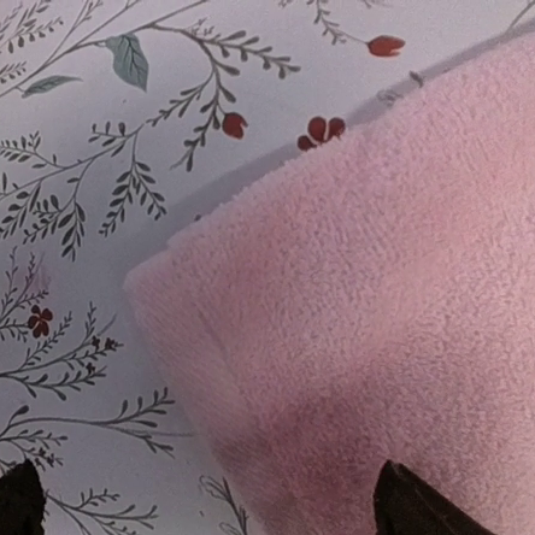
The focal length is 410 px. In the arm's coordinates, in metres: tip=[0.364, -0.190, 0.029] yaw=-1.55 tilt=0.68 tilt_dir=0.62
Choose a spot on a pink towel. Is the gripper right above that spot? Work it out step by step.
Pink towel: at (386, 301)
Where the gripper would land: (246, 459)
Offset right in the picture ≈ 0.042 m
Offset up in the picture ≈ 0.047 m
Picture right, in the arm's axes = (cos(yaw), sin(yaw)) = (cos(-1.55), sin(-1.55)) = (0.021, -1.000)
Picture up, in the arm's axes = (-sin(yaw), cos(yaw)) = (1.000, 0.021)
Move = offset right · picture right + offset up · picture up = 0.042 · (0.021, -1.000) + 0.047 · (1.000, 0.021) = (0.048, -0.041) m
Target = tip + move = (0.364, -0.190) + (0.048, -0.041) = (0.412, -0.231) m
Distance to move = √(0.048² + (-0.041)²) = 0.063 m
Lined up (within 0.02 m)? 0.063 ≥ 0.02, so no
